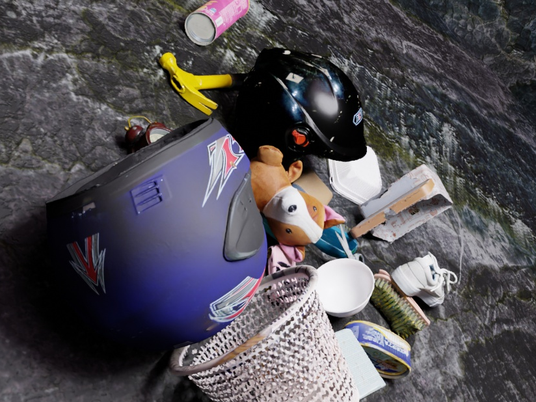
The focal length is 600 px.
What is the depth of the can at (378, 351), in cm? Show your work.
Edge pixels: (359, 320), (402, 377)
Actual size parallel to the image plane ≈ 12.7 cm
Size in the image = √((402 - 359)² + (377 - 320)²) = 71 px
Depth = focal length × actual size / size in the image = 600 × 12.7 / 71 = 107.3 cm
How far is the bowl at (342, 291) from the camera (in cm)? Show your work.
Edge pixels: (345, 258), (345, 317)
Actual size parallel to the image plane ≈ 10.6 cm
Size in the image = 317 - 258 = 59 px
Depth = focal length × actual size / size in the image = 600 × 10.6 / 59 = 107.8 cm
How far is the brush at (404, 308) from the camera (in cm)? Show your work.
Edge pixels: (374, 274), (416, 332)
Actual size parallel to the image plane ≈ 14.4 cm
Size in the image = √((416 - 374)² + (332 - 274)²) = 72 px
Depth = focal length × actual size / size in the image = 600 × 14.4 / 72 = 120.0 cm
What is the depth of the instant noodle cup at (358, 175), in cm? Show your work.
Edge pixels: (330, 184), (379, 167)
Actual size parallel to the image plane ≈ 12.0 cm
Size in the image = √((379 - 330)² + (184 - 167)²) = 52 px
Depth = focal length × actual size / size in the image = 600 × 12.0 / 52 = 138.5 cm
